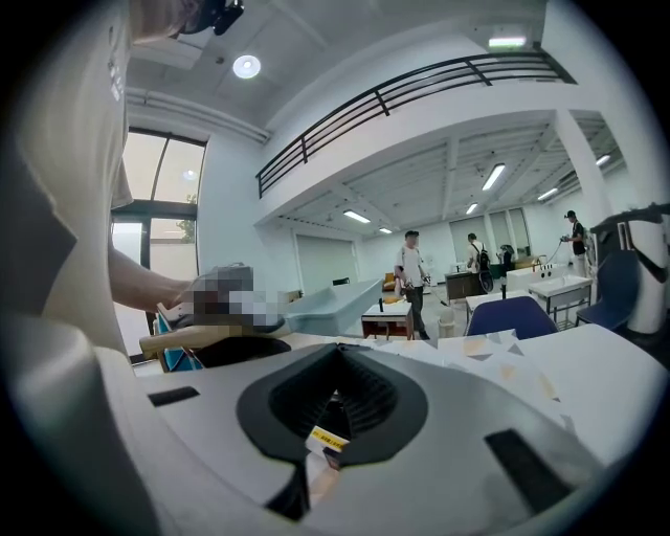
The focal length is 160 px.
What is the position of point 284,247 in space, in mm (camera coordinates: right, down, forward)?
(-1344, -436, 3954)

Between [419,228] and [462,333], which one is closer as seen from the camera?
[462,333]

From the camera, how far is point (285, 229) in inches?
159.52

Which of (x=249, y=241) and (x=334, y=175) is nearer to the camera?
(x=334, y=175)

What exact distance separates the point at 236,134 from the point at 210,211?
92.45 inches

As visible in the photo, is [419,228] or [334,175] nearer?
[334,175]

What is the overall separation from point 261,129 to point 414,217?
543.8cm

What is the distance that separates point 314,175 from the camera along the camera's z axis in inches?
88.63

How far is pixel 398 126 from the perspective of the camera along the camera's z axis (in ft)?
4.76

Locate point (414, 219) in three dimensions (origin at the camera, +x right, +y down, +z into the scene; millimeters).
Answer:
(2909, -1687, 5433)

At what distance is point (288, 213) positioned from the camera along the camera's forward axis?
12.329ft

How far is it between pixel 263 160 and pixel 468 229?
6.81 meters

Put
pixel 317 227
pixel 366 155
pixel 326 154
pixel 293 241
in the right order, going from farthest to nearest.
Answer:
pixel 317 227
pixel 293 241
pixel 326 154
pixel 366 155

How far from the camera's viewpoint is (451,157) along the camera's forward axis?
1.92 metres

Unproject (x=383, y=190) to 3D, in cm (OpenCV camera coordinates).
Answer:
(103.8, -162.9, 318.9)

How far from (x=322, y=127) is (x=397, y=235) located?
466.2 centimetres

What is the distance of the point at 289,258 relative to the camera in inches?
158.89

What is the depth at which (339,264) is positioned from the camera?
585.9 cm

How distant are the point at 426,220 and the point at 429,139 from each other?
4372mm

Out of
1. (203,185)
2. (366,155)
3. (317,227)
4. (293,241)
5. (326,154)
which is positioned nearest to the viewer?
(366,155)

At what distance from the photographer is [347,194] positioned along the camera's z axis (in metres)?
2.97

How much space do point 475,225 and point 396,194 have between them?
358.5cm

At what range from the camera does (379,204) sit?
13.078ft
